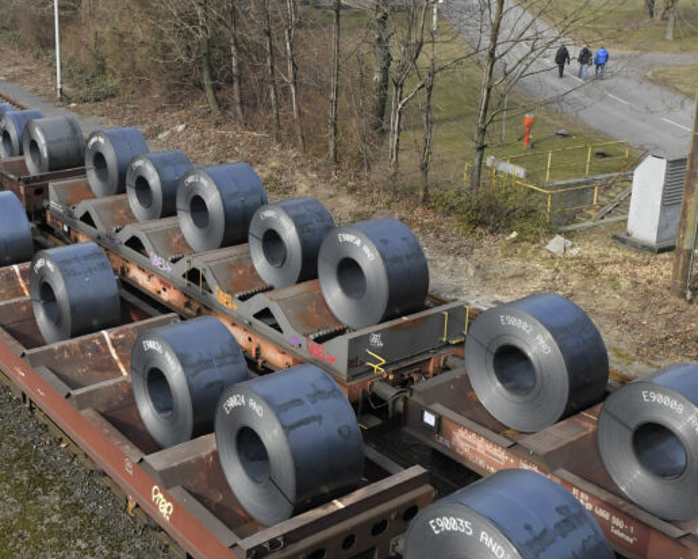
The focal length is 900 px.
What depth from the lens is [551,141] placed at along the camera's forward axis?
30351 mm

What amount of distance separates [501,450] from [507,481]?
3.02 metres

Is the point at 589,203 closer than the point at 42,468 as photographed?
No

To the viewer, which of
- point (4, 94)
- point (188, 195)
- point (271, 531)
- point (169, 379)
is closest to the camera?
point (271, 531)

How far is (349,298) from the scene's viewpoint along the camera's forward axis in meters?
13.0

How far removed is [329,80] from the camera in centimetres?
2887

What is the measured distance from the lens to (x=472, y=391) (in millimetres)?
11662

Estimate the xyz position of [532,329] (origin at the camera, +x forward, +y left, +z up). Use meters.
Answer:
(10.48, -2.10, -0.57)

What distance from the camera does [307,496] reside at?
339 inches

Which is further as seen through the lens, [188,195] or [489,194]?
[489,194]

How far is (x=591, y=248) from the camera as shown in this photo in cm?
1916

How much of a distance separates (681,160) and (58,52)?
82.7ft

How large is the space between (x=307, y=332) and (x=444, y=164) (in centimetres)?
1486

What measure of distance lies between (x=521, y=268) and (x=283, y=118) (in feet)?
45.9

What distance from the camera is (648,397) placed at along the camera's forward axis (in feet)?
30.4

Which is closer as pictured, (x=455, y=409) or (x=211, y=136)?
(x=455, y=409)

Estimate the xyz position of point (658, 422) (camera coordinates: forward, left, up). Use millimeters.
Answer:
(9254, -3106, -1439)

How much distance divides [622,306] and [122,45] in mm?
26776

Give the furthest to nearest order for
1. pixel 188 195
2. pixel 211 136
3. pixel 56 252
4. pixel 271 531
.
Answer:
1. pixel 211 136
2. pixel 188 195
3. pixel 56 252
4. pixel 271 531

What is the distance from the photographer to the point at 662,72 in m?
43.3

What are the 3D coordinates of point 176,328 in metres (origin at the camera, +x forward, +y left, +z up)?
(10.11, 1.95, -0.55)

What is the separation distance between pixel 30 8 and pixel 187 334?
4297cm

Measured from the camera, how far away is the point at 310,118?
2846 centimetres
